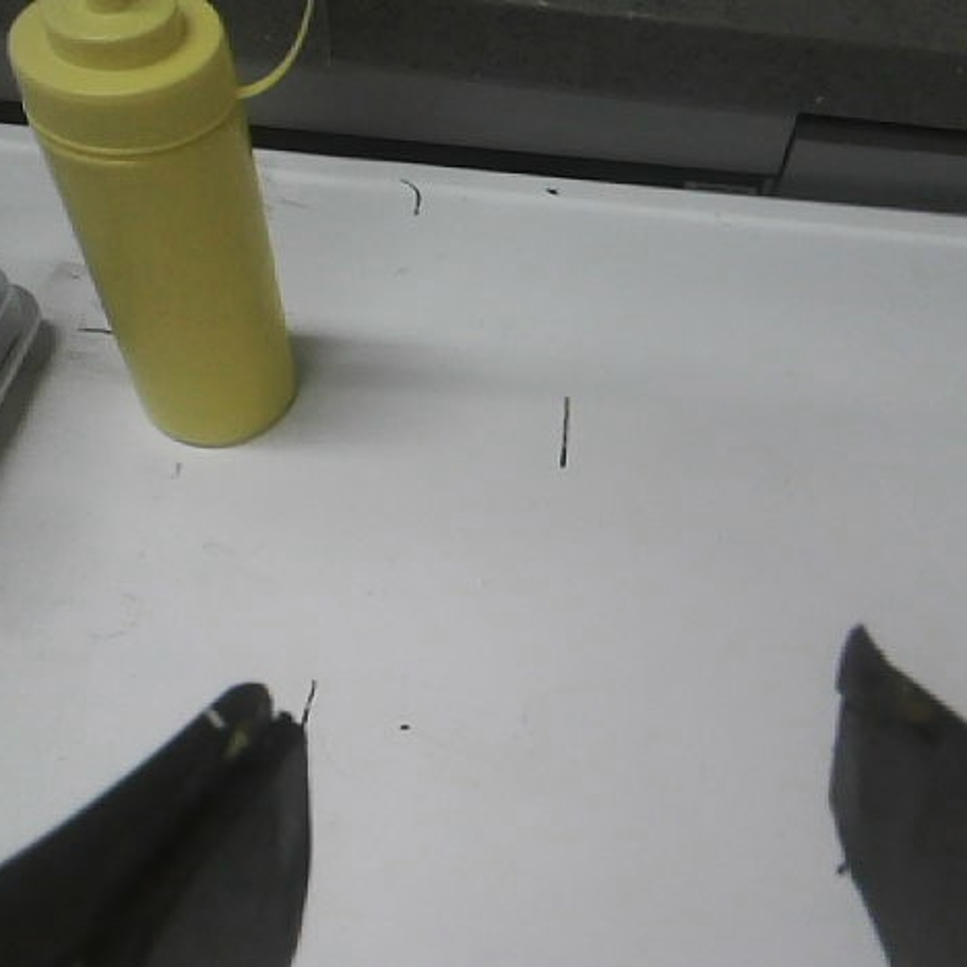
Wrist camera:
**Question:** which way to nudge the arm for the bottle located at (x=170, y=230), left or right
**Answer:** Looks like left.

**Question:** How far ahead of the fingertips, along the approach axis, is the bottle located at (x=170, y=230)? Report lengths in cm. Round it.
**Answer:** Looks like 23cm.

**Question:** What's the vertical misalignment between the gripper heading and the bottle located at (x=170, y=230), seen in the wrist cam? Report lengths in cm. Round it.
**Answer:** Approximately 3cm up.

